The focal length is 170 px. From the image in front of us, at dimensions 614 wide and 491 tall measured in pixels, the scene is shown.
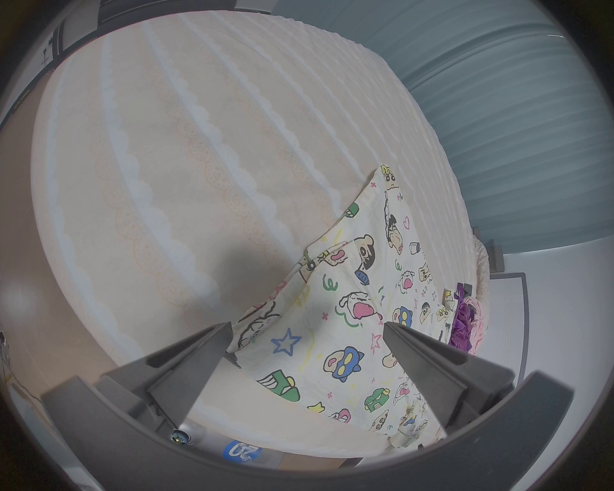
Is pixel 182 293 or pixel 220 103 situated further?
pixel 220 103

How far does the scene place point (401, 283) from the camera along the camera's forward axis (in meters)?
0.245

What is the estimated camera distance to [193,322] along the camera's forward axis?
9.8 cm

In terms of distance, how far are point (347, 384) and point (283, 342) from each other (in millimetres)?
113

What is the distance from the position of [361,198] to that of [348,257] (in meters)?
0.086

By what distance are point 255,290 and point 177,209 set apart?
0.282 ft

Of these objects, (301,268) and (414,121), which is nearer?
(301,268)

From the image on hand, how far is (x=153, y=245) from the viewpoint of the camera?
0.297ft

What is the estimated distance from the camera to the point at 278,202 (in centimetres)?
14.8

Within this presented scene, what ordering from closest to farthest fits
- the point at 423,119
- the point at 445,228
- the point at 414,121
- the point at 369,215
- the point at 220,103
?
the point at 220,103 → the point at 369,215 → the point at 445,228 → the point at 414,121 → the point at 423,119

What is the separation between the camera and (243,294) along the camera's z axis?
122mm

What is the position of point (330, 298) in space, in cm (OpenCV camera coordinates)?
(2.2, 4.9, 15.0)

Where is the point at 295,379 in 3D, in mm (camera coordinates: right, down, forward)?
(-9, 116, 119)

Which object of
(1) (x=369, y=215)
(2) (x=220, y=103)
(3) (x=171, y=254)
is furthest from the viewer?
(1) (x=369, y=215)

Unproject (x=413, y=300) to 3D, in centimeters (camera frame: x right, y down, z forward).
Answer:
(19.7, 10.2, 26.4)

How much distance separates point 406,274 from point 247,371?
0.269 meters

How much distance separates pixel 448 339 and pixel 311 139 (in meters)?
0.658

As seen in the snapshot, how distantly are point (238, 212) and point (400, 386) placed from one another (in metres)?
0.363

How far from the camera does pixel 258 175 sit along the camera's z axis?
0.462 feet

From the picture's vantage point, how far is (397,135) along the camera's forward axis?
0.341m

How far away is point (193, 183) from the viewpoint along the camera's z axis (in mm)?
110

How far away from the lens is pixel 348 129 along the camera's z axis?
0.749 feet

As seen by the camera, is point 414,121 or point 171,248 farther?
point 414,121
